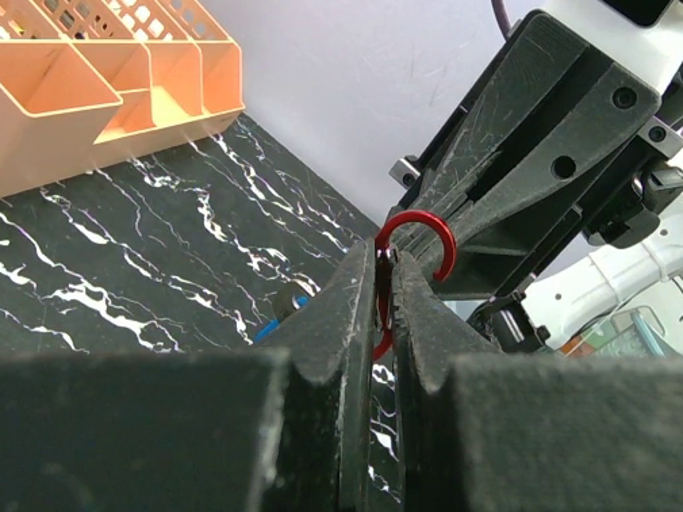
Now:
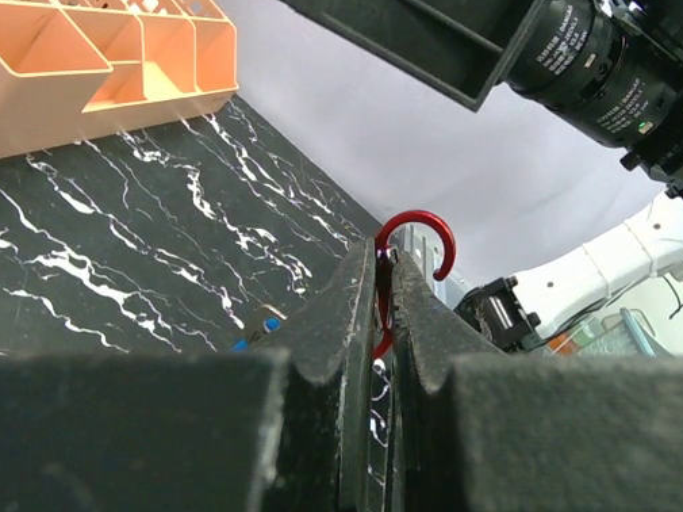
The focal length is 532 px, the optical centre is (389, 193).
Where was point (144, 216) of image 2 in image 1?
[156, 242]
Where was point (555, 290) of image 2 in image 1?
[563, 302]
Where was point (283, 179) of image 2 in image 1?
[291, 196]
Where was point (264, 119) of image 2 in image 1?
[270, 136]
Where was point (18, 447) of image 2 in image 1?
on the gripper
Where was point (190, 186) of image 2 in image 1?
[200, 209]
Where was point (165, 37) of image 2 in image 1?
[171, 62]
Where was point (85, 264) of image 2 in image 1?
[102, 296]
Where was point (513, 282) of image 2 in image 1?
[521, 295]
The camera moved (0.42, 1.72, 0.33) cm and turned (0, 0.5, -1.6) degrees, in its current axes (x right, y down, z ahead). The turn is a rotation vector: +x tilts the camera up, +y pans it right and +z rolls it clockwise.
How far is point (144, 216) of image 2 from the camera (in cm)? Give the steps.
In image 1: (156, 242)
Lens distortion: small
With the camera's turn undone = (156, 242) rotated by (0, -0.5, 1.6) degrees = (149, 236)
Disparity in y = 236 - 216 = 20 px
Pixels from centre = 236 - 193 = 43 px
Depth = (focal length * move down - pixels from centre * move ahead) / disparity = (532 * 1.72 - 43 * 0.33) / 20 = (915.04 - 14.19) / 20 = 900.85 / 20 = 45.0 cm
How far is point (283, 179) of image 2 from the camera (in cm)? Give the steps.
In image 1: (291, 196)
Lens distortion: small
With the camera's turn undone = (291, 196) rotated by (0, -0.5, 1.6) degrees = (286, 193)
Disparity in y = 193 - 179 = 14 px
Pixels from centre = 193 - 193 = 0 px
Depth = (focal length * move down - pixels from centre * move ahead) / disparity = (532 * 1.72 - 0 * 0.33) / 14 = (915.04 - 0) / 14 = 915.04 / 14 = 65.4 cm
